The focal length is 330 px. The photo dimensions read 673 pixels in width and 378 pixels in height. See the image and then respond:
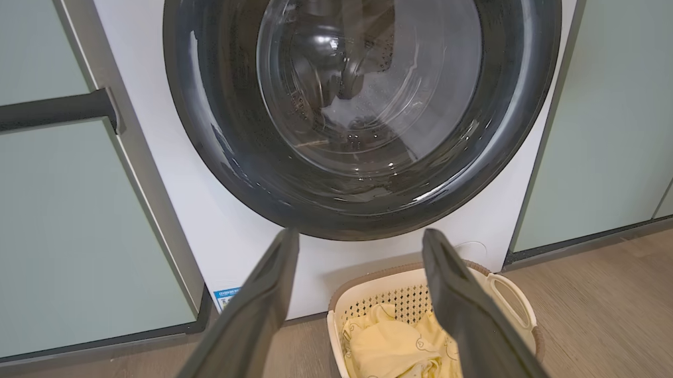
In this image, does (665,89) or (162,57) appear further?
(665,89)

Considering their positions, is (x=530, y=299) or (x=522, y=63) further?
(x=530, y=299)

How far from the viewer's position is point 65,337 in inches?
22.30

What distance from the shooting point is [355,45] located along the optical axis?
42.1 cm

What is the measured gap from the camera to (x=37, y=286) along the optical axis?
502 millimetres

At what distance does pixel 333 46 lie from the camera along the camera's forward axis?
41.9cm

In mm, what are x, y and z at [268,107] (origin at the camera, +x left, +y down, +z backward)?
(88, -106, -433)

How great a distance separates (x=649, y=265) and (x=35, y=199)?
47.11 inches

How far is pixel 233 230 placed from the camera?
512 mm

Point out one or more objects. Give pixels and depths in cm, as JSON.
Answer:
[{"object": "dark bar handle", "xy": [26, 113], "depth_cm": 37.9}]

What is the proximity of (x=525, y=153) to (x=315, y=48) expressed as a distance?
39.2 cm

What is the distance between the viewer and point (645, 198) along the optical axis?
676mm

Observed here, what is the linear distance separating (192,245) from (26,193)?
0.212 m

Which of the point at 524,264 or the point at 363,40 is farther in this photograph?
the point at 524,264

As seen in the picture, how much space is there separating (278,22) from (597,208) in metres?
0.730

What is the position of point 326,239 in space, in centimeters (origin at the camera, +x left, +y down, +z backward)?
(1.5, 8.8, -55.7)

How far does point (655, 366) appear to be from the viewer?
19.99 inches

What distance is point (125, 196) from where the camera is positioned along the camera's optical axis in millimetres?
453
